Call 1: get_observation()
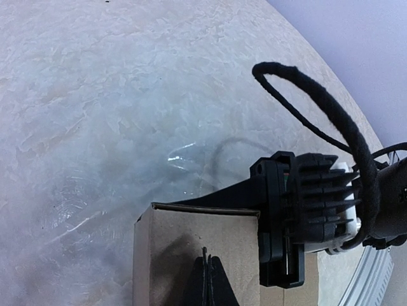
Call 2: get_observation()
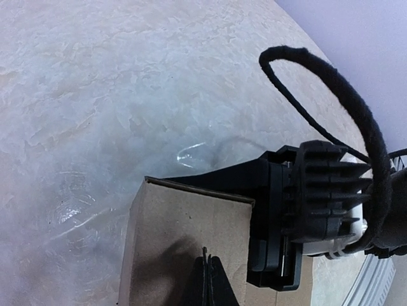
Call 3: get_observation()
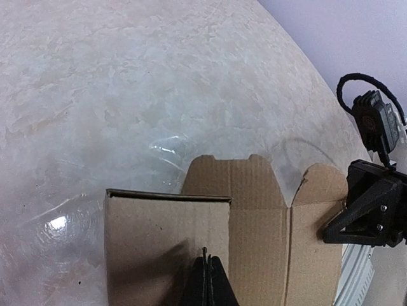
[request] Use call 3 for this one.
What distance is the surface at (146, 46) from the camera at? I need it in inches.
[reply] 11.0 inches.
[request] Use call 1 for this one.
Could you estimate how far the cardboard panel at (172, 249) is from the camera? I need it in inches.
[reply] 3.7 inches.
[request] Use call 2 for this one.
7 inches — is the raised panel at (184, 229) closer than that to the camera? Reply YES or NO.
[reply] YES.
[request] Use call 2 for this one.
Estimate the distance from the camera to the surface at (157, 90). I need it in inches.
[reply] 9.6 inches.
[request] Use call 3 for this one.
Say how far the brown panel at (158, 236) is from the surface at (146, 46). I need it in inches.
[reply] 10.6 inches.
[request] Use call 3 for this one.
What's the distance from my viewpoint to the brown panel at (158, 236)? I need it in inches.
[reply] 3.7 inches.
